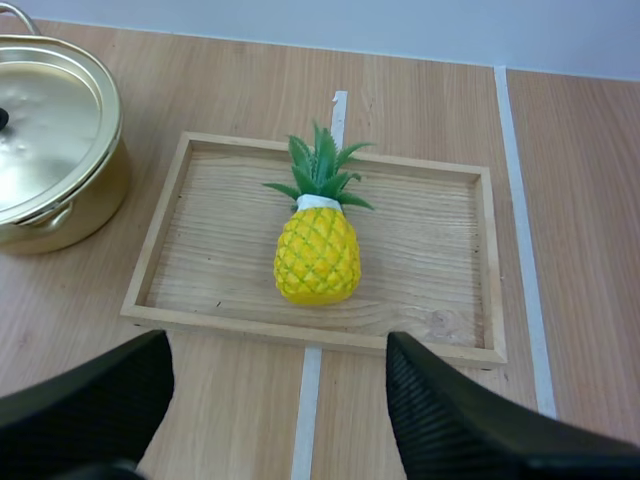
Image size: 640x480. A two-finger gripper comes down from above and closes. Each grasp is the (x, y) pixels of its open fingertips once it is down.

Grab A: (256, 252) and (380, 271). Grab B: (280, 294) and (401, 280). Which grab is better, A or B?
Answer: A

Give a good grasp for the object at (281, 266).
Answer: [[274, 224], [365, 228]]

